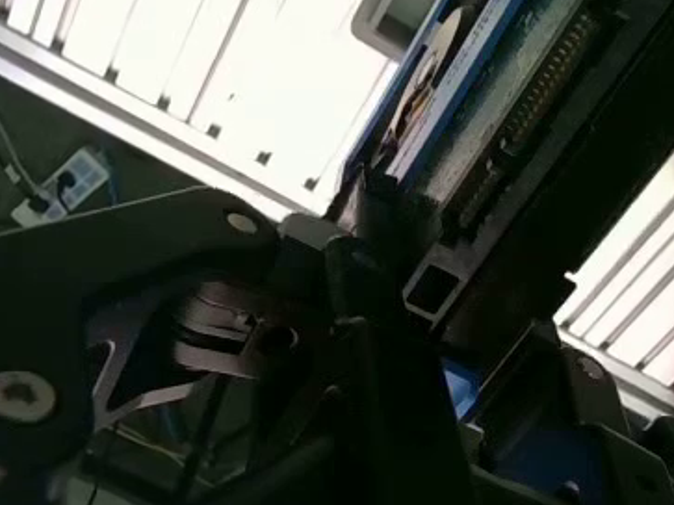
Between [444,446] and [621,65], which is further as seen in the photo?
[621,65]

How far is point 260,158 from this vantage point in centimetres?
56.1

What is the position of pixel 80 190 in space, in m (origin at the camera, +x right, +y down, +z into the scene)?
(-0.509, -0.123, 1.513)

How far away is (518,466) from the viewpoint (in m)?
0.12

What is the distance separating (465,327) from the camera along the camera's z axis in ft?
0.43

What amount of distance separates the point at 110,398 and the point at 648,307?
0.56 metres

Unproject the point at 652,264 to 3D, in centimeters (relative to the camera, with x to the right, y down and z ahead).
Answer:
(24.9, 0.9, 56.3)

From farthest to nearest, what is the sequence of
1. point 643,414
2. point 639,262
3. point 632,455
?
1. point 643,414
2. point 639,262
3. point 632,455

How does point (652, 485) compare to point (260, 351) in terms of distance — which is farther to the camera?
point (260, 351)

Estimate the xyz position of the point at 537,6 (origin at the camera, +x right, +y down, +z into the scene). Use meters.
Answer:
(0.038, -0.046, 0.137)

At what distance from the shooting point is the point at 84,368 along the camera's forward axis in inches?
3.09

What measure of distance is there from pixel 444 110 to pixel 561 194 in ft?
0.17

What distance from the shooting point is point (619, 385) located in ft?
2.05

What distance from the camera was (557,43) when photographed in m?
0.12

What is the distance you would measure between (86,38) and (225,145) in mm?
118

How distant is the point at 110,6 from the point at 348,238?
0.45 meters

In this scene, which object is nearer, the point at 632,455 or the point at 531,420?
the point at 632,455

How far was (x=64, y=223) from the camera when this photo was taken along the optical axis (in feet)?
0.32

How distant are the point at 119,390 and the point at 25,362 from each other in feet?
0.09

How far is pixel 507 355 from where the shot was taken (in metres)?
0.13

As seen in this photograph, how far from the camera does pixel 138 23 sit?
0.52 meters

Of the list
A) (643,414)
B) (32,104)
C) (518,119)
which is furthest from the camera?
(32,104)
